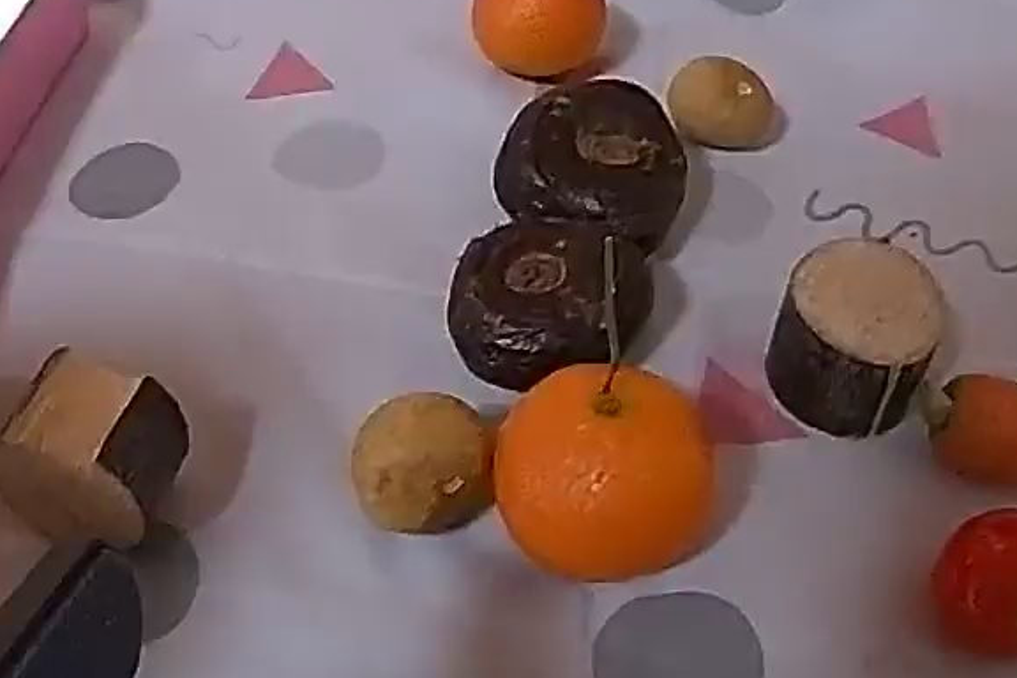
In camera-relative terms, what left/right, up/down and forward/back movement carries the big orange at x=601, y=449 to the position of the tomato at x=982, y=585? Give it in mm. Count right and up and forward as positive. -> (69, -27, -3)
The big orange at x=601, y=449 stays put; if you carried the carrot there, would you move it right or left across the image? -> left
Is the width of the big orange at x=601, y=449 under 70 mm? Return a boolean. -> True
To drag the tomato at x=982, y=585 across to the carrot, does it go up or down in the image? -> up
